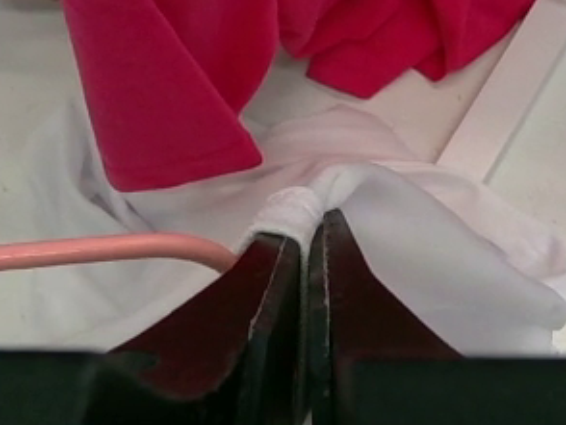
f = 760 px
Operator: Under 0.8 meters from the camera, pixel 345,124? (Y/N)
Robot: Y
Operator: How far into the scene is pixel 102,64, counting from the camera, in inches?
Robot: 10.4 inches
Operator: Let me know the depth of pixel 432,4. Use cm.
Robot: 45.1 centimeters
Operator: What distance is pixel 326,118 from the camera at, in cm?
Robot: 45.7 centimeters
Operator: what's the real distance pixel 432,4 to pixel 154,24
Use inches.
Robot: 10.0 inches
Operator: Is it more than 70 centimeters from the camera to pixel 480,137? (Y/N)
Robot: N
